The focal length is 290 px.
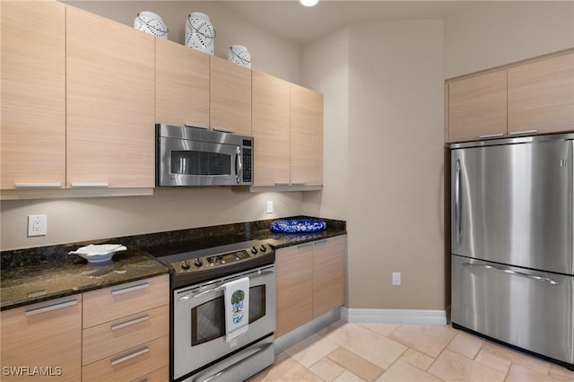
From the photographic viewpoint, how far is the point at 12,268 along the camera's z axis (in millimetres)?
1615

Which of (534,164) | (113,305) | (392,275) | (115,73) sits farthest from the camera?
(392,275)

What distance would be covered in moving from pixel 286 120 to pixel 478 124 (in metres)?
1.72

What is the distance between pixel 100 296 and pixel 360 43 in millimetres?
2944

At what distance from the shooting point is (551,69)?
2.21 metres

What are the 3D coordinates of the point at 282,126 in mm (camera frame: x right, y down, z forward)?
(-46, -600, 2688)

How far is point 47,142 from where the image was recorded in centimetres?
151

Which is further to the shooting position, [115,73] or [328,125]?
[328,125]

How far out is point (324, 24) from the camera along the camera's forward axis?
114 inches

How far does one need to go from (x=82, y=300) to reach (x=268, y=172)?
1605 millimetres

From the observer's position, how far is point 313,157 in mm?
2988

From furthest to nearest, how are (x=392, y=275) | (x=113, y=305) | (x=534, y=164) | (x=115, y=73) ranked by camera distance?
(x=392, y=275) > (x=534, y=164) > (x=115, y=73) > (x=113, y=305)

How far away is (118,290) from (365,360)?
1847mm

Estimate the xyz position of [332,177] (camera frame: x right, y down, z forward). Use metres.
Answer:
(0.47, -0.15, 3.01)

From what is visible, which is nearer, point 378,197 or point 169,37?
point 169,37

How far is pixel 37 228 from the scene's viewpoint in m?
1.73

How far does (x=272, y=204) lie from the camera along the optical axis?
3.05 metres

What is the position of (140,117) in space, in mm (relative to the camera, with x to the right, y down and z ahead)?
(-931, -464, 1823)

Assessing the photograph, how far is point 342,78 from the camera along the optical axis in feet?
9.59

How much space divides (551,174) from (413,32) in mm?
1714

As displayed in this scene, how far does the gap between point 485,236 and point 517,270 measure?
33 cm

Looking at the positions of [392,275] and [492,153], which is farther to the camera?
[392,275]

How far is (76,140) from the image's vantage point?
160cm
